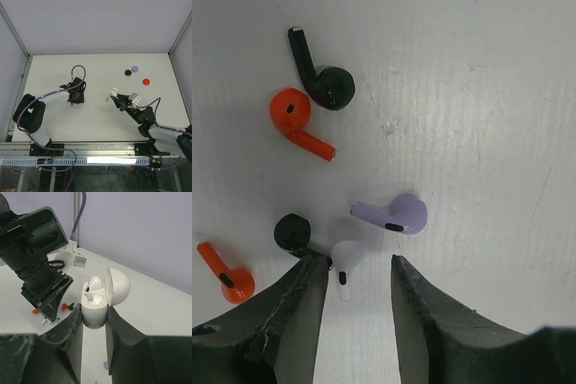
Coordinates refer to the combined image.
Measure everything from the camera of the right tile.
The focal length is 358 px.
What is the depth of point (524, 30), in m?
0.137
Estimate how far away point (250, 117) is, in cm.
14.1
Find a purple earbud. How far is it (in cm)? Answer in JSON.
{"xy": [393, 215], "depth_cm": 15.5}
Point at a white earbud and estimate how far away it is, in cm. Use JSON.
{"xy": [347, 259], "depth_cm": 16.7}
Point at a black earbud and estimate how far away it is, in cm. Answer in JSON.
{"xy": [293, 232], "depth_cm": 15.6}
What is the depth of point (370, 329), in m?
0.184
